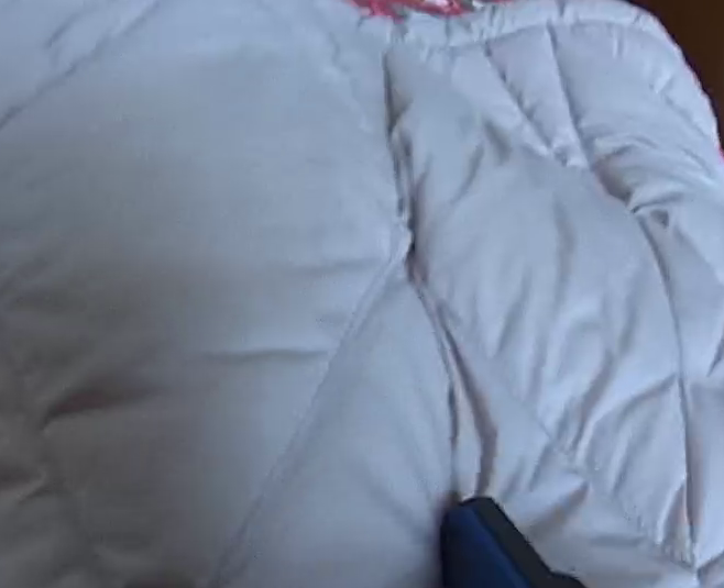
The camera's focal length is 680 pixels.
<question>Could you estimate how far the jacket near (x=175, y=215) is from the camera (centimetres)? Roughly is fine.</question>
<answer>11 centimetres</answer>
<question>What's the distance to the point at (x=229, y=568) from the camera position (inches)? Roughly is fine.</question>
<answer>3 inches</answer>
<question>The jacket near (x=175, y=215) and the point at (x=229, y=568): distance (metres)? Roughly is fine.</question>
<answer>0.06 metres</answer>
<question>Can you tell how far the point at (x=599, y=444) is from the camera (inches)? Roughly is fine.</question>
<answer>5 inches</answer>
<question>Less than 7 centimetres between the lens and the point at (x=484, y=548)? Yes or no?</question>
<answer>no</answer>
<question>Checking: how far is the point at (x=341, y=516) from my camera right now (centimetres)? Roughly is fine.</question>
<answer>10 centimetres</answer>
